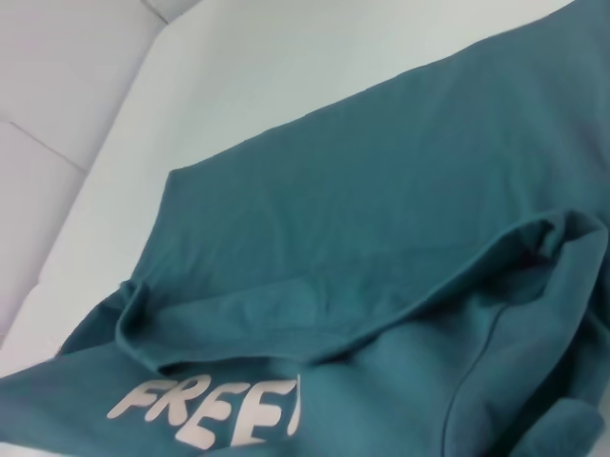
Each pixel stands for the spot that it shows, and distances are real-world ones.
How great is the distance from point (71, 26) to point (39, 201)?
326 mm

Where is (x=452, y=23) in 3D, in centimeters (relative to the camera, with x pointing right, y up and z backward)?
(12.5, 18.4, -51.3)

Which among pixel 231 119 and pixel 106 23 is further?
pixel 106 23

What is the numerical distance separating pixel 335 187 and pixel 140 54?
795 millimetres

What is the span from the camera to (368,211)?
1.421 ft

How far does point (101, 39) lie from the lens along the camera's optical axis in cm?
106.4

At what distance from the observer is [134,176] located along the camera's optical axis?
0.847 meters

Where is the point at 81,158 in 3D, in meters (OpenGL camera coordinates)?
(-0.396, 0.126, -1.005)

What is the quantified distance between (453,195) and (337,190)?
0.369ft

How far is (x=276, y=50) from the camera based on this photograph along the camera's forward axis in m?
0.746

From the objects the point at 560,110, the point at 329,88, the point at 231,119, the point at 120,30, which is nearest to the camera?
the point at 560,110

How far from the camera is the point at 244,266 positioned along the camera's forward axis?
0.494 meters

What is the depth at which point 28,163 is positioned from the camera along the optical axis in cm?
93.7

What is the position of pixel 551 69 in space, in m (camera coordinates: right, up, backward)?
(0.161, 0.108, -0.390)

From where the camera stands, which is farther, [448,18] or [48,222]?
[48,222]

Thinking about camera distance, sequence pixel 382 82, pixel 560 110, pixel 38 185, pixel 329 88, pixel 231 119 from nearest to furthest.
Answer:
pixel 560 110, pixel 382 82, pixel 329 88, pixel 231 119, pixel 38 185

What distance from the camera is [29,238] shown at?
0.917m

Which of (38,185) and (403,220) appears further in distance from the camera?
(38,185)

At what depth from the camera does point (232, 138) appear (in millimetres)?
691

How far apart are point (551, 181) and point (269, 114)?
38.4 centimetres

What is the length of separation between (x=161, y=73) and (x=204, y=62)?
5.88 inches

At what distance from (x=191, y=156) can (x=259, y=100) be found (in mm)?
120

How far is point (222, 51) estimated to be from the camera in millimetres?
883
